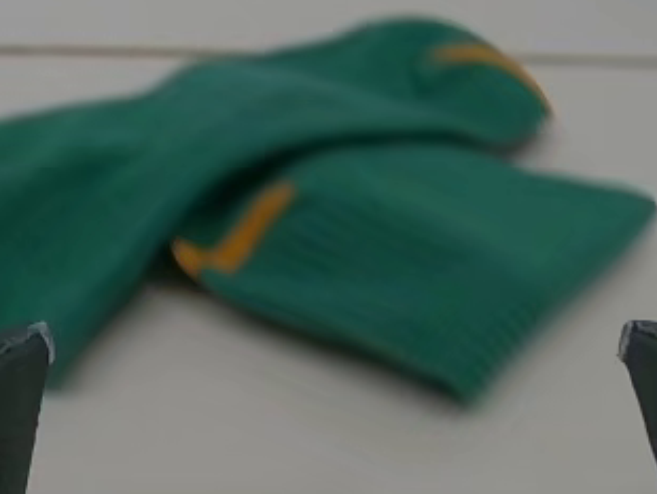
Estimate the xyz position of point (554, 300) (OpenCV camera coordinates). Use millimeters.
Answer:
(49, 12, 188)

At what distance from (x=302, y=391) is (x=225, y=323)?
0.027m

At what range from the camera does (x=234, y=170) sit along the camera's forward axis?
202 mm

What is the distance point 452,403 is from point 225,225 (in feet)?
0.220

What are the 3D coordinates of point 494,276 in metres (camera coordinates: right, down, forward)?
(0.036, 0.007, 0.188)

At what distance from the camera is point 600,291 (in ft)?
0.706

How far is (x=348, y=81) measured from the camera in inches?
10.29

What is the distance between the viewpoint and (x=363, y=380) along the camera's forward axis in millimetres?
186

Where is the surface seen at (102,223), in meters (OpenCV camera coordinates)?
(-0.052, -0.005, 0.188)

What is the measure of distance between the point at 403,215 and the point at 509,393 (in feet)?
0.152

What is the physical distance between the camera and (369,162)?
0.210 metres

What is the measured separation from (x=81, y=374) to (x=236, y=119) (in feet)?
0.246

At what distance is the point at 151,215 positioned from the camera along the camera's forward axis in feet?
0.619

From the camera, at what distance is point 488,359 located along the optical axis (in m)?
0.176

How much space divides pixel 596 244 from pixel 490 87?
0.073 metres

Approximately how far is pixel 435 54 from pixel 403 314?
0.111 meters

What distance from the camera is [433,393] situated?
0.605 feet

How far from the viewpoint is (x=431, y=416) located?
0.178 metres
